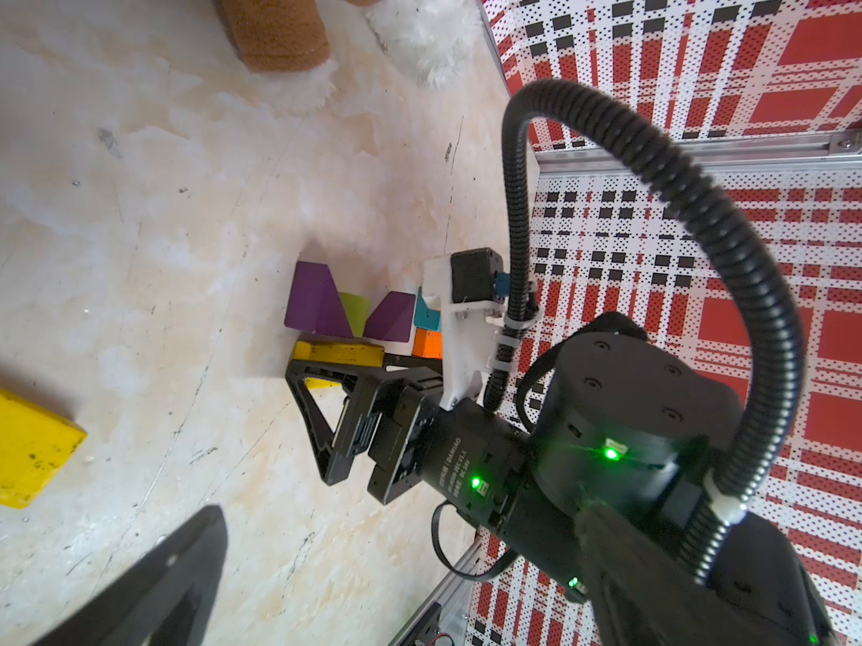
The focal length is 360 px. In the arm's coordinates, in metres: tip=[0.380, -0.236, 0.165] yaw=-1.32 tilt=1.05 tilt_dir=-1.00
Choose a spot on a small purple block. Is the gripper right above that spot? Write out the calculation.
Small purple block: pixel (315, 315)
Where the gripper would land: (132, 402)
Error right in the image ≈ 0.093 m
Error up in the image ≈ 0.027 m
Image right, in the arm's axes = (cos(yaw), sin(yaw)) = (cos(-1.32), sin(-1.32)) = (0.248, -0.969)
Image up, in the arm's axes = (-sin(yaw), cos(yaw)) = (0.969, 0.248)
Move = error right * image right + error up * image up = 0.093 * (0.248, -0.969) + 0.027 * (0.969, 0.248) = (0.049, -0.083) m
Goal = tip + move = (0.380, -0.236) + (0.049, -0.083) = (0.429, -0.319) m
Length of the move = sqrt(0.049^2 + (-0.083)^2) = 0.096 m
Lined up (within 0.02 m)? 0.096 >= 0.02, so no
